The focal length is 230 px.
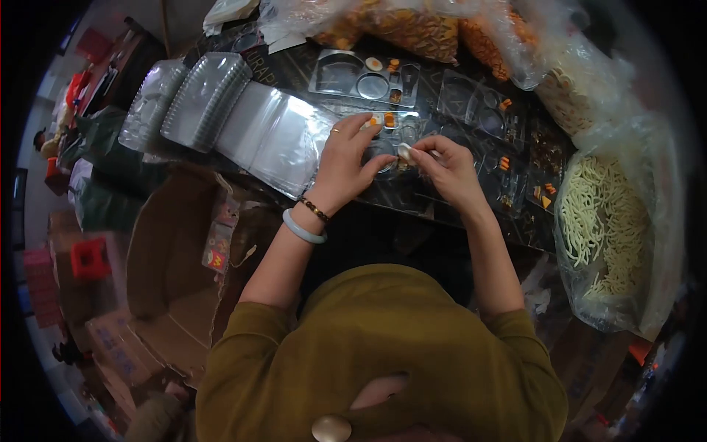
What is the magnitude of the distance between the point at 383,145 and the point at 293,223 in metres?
0.205

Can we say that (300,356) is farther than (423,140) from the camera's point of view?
No

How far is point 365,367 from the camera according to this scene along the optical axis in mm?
175

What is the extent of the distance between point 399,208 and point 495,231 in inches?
6.54

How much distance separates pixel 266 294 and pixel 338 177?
0.625 feet

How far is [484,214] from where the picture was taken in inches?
10.24

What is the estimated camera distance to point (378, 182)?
377 mm

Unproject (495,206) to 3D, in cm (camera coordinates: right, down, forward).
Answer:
(25.7, -3.3, 36.7)

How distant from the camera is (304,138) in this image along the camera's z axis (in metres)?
0.375

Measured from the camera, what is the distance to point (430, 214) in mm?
376

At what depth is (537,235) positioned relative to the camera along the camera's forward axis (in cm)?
36.4

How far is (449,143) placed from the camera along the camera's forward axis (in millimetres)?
254

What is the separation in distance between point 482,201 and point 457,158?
6.6cm

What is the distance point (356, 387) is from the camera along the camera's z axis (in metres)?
0.157

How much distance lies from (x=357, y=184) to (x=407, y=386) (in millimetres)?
240

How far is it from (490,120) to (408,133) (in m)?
0.181

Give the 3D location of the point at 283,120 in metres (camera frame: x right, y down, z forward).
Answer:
(-0.139, -0.193, 0.373)

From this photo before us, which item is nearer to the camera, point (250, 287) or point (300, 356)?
point (300, 356)

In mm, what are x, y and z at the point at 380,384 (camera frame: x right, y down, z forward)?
(19, 140, 160)

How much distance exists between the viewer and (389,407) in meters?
0.140
